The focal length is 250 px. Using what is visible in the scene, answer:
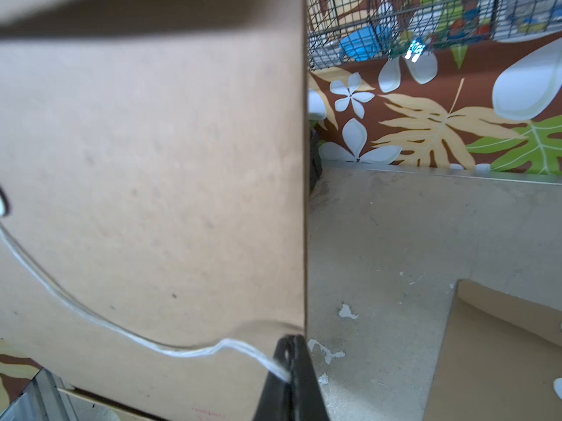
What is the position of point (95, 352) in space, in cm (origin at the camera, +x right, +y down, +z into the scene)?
(-12.2, 8.8, 16.6)

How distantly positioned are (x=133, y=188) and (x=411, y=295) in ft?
1.37

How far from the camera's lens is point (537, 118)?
0.39m

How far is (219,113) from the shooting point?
5.5 cm

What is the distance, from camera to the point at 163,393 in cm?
17.8

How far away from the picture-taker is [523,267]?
344mm

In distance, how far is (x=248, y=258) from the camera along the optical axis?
0.259 ft

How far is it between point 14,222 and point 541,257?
0.55 m

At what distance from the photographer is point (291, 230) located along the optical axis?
2.69 inches

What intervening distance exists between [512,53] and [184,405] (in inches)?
22.37

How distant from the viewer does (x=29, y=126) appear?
7.3 cm

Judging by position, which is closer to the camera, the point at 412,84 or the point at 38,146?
the point at 38,146

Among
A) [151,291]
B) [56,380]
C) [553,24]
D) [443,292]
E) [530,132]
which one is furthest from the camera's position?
[56,380]

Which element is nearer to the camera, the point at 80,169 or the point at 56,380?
the point at 80,169

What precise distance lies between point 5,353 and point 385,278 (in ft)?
2.63

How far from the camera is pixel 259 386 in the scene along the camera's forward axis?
0.13 metres

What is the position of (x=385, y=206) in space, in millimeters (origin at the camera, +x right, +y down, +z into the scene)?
(219, -7, 506)

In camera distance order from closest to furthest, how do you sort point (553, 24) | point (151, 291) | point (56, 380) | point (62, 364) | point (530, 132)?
point (151, 291)
point (62, 364)
point (553, 24)
point (530, 132)
point (56, 380)

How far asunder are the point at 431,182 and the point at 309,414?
0.54 meters

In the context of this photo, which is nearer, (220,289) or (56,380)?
(220,289)

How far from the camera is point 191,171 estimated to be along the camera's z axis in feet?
0.22

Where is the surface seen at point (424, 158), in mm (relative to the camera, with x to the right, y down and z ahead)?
(325, -110, 545)

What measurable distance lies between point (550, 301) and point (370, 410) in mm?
271
